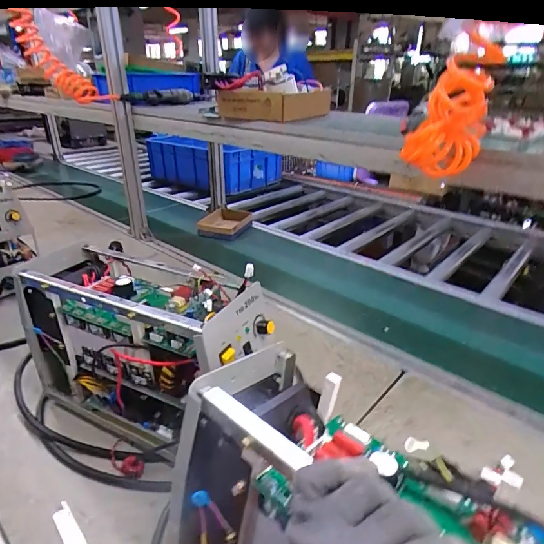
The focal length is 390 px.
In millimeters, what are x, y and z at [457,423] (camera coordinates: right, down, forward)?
(292, 239, 615)

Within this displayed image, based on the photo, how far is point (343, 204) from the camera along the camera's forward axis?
5.772 ft

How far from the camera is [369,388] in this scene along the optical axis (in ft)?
2.26

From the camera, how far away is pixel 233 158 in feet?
5.39

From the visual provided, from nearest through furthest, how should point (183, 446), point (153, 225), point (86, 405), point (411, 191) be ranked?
point (183, 446) < point (86, 405) < point (153, 225) < point (411, 191)

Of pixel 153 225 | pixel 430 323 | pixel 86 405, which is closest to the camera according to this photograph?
pixel 86 405

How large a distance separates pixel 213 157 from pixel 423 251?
102.5 centimetres

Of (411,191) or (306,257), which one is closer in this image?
(306,257)

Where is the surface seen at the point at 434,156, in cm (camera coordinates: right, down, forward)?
(21.8, -15.4, 52.3)

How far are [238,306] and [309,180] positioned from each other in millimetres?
1723

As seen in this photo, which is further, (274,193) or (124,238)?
(274,193)

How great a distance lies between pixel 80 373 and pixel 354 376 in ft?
1.50

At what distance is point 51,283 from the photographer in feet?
1.75

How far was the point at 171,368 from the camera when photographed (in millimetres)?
495

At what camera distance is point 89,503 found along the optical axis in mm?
500

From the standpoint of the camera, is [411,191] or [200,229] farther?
[411,191]

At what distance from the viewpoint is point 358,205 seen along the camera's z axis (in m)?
1.81

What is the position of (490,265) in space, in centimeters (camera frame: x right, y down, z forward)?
(83.6, -2.6, 149.8)

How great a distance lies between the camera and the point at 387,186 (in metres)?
1.79

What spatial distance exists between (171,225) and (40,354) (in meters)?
0.83

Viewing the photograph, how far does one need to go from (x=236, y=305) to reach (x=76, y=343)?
27.3 centimetres

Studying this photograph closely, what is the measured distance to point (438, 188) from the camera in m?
1.73

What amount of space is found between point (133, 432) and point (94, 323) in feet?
0.57
